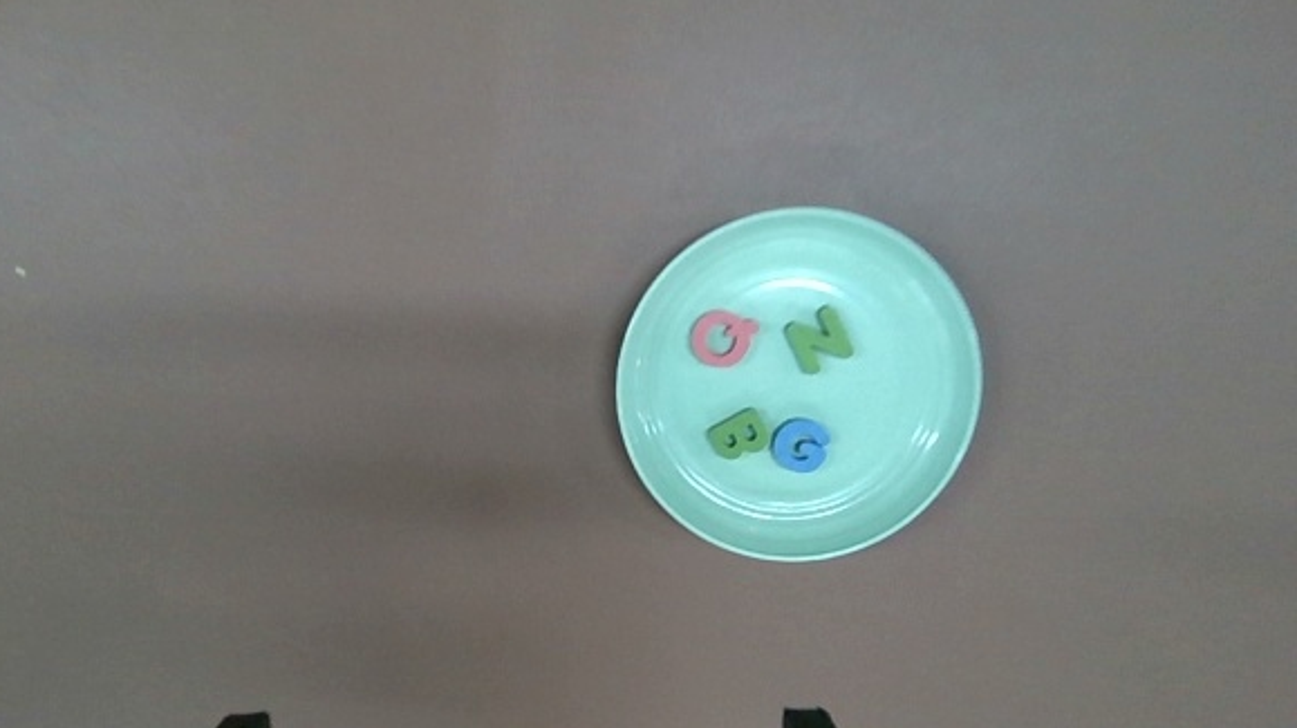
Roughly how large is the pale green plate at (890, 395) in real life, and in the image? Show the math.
True size ≈ 19.8 cm
Opposite edges: (617, 384), (980, 384)
Size in the image = 980 − 617 = 363 px
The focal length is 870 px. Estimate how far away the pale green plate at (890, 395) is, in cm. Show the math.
Depth = focal length × true size ÷ size in the image = 870 × 19.8 ÷ 363 = 47.5 cm
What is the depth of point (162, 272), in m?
0.519
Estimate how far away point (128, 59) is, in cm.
49.5
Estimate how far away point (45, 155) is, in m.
0.510
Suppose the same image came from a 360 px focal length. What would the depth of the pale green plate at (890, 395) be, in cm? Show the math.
Depth = focal length × true size ÷ size in the image = 360 × 19.8 ÷ 363 = 19.6 cm
